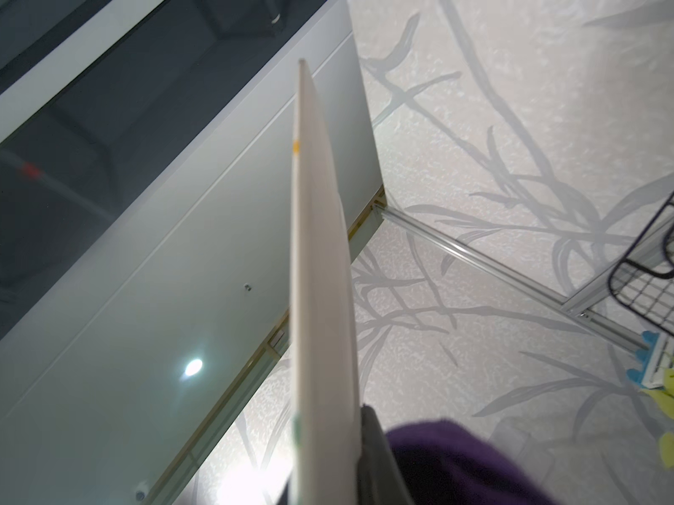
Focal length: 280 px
### For this photo, is the surface at [142, 210] or the surface at [605, 314] closer to the camera?
(A) the surface at [605, 314] (B) the surface at [142, 210]
(A)

### Can you estimate how far the surface at [530, 85] is from the surface at [150, 232]?
(A) 167.4 cm (B) 86.5 cm (C) 323.8 cm (D) 44.7 cm
(A)

### Distance from camera to the surface at [389, 225] minus distance to the surface at [530, 85]: what is it?
(A) 15.5 cm (B) 29.4 cm (C) 8.2 cm (D) 55.7 cm
(D)

### Which of the surface at [150, 232] or the surface at [657, 466] is the shorter distance from the camera?
(A) the surface at [657, 466] (B) the surface at [150, 232]
(A)

### In this picture, how far from the camera is the surface at [614, 463]?
(A) 27.0 cm (B) 56.1 cm
(B)

### If I drew a straight line from the surface at [605, 314] to the surface at [142, 210], how long would it be?
(A) 125.7 cm (B) 179.6 cm (C) 88.0 cm (D) 256.5 cm
(B)

### The surface at [614, 463] from the surface at [657, 466], distance?
(A) 21.0 cm (B) 12.0 cm (C) 6.8 cm (D) 36.8 cm
(C)

